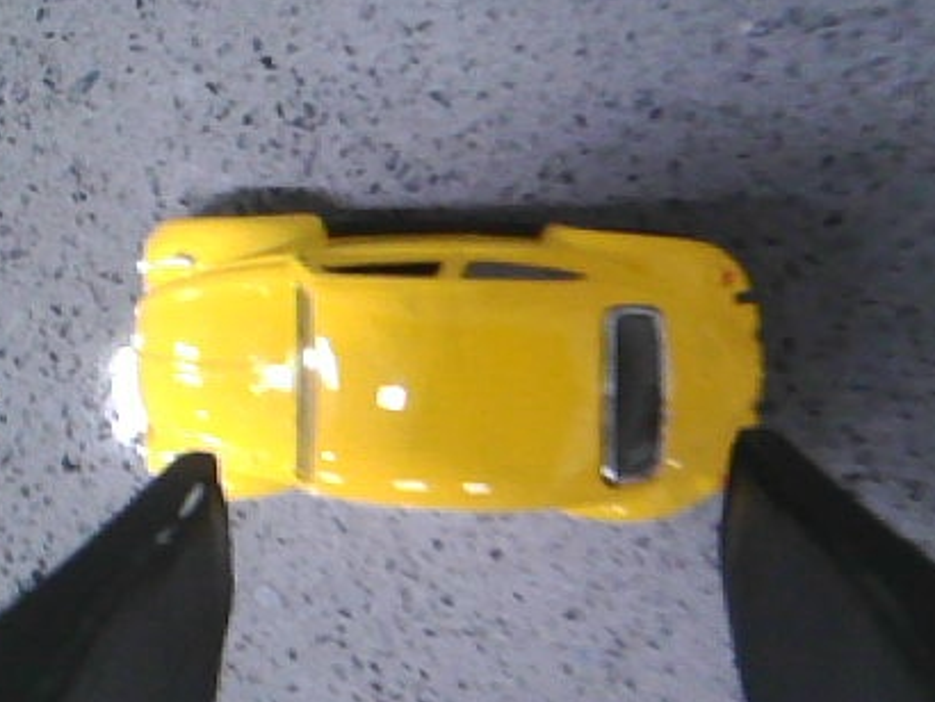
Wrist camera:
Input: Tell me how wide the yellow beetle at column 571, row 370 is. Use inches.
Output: Around 1.7 inches, I'd say.
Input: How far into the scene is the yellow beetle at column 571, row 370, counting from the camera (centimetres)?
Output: I'd estimate 16.3 centimetres.
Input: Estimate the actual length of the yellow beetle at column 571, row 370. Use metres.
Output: 0.102 metres, roughly.
